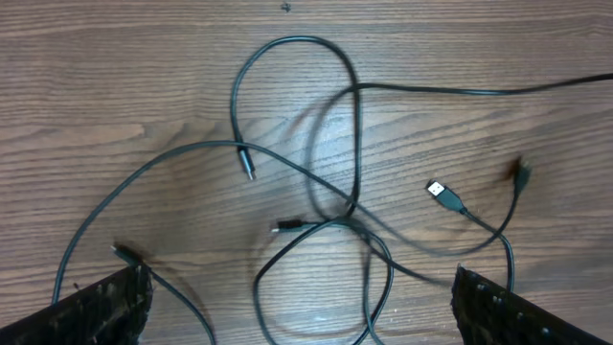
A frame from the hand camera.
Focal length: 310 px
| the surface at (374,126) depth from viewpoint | 31.6 cm |
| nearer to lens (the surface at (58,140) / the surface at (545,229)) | the surface at (58,140) |
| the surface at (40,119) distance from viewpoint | 27.4 cm |
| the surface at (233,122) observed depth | 29.6 cm |
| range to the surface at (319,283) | 31.3 cm |
